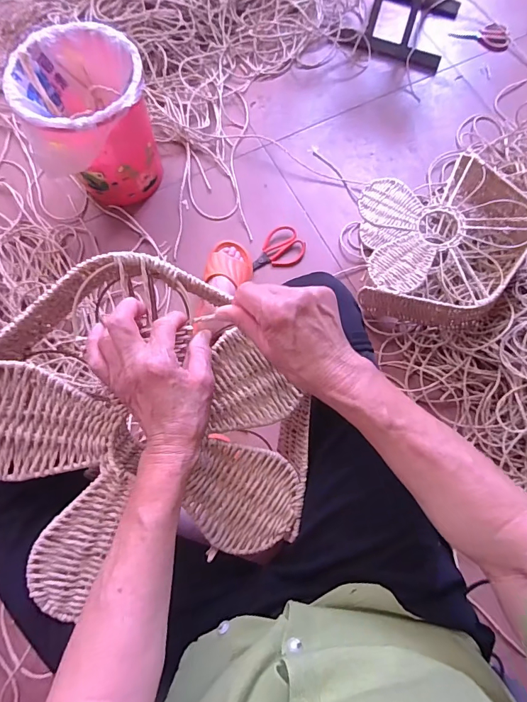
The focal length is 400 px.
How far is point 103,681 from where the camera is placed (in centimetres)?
28.0

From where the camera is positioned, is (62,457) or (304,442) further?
(304,442)

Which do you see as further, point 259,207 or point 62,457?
point 259,207

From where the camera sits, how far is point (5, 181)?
3.172 ft

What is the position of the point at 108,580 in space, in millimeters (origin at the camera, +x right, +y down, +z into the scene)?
(-116, 174, 311)

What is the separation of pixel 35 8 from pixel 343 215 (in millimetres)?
958

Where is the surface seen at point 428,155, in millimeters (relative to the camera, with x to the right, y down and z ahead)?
(415, -489, 969)

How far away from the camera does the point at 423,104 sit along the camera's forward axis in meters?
1.009

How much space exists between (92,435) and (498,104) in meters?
1.215

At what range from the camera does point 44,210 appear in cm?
95.1

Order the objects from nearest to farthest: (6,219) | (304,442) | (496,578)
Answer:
(496,578), (304,442), (6,219)

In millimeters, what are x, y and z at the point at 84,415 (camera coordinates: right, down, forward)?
(-168, 61, 387)

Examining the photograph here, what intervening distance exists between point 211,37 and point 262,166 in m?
0.384

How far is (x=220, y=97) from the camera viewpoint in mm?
1020

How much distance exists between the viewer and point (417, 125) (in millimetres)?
999

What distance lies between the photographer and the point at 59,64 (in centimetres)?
78.4

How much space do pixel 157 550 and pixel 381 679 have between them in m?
0.193

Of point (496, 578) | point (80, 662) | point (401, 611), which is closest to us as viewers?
point (80, 662)

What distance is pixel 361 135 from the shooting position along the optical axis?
1.007m

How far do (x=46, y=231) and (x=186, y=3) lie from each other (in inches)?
26.38

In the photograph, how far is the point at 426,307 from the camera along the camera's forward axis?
2.474ft

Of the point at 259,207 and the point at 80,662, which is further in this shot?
the point at 259,207

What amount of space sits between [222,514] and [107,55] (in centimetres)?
85.2
